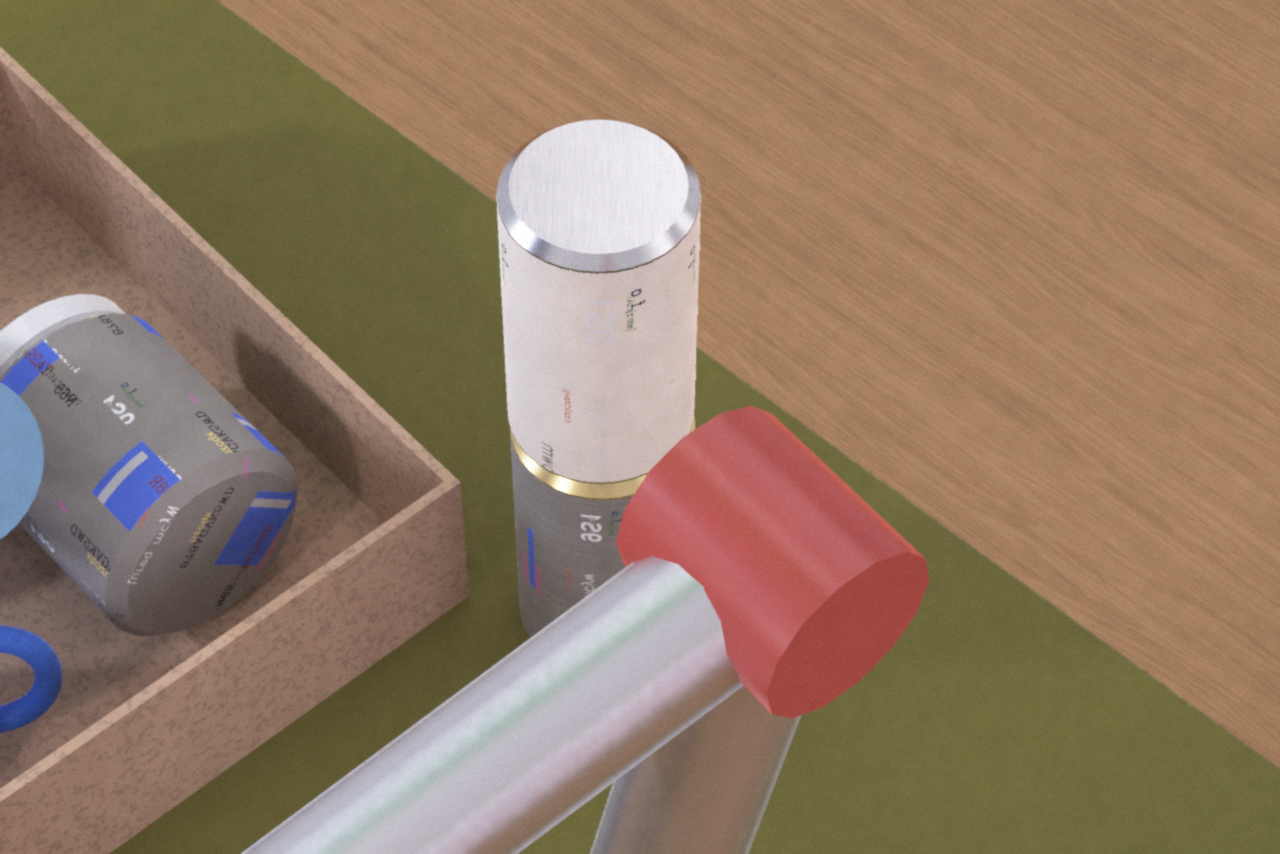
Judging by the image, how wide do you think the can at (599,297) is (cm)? 6.4 cm
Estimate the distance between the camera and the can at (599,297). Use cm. 93.4 cm
